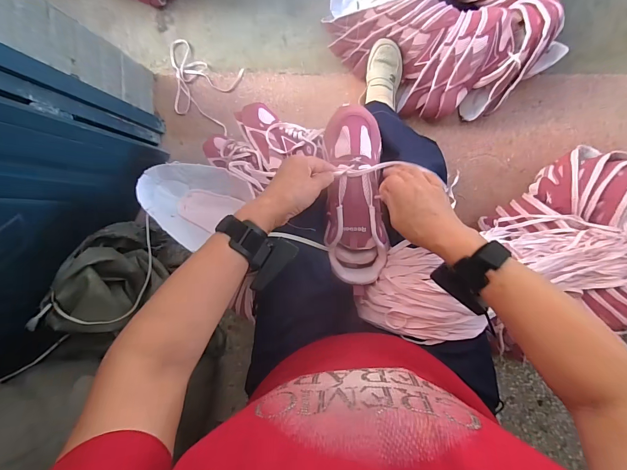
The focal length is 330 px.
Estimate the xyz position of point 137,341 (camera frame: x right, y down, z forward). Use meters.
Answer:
(-0.154, 0.094, 0.287)

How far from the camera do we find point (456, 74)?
75.2 centimetres

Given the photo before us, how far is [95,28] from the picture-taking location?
1.028 metres

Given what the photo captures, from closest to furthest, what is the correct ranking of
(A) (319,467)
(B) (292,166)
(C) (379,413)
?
1. (A) (319,467)
2. (C) (379,413)
3. (B) (292,166)

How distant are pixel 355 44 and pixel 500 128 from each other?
430 mm

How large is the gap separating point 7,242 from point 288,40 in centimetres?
85.9

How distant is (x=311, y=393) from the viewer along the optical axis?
247 millimetres

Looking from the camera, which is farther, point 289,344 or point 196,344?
point 289,344

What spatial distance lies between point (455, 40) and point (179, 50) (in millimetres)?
780

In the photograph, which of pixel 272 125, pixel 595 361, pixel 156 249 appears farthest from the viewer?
pixel 156 249

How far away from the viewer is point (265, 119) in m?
0.692

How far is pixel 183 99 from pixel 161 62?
0.503 ft

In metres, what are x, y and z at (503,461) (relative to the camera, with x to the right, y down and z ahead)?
(0.109, 0.130, 0.188)

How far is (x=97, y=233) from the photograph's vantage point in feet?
2.746

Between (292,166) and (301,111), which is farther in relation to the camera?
(301,111)

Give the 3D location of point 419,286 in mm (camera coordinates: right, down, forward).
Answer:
(141, 69, 436)

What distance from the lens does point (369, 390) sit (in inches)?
9.44

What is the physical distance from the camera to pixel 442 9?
30.17 inches

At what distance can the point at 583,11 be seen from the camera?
34.59 inches

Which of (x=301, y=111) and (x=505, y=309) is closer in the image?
(x=505, y=309)

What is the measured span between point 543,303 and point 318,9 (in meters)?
0.980

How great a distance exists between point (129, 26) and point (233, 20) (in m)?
0.342

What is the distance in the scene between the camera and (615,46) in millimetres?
853
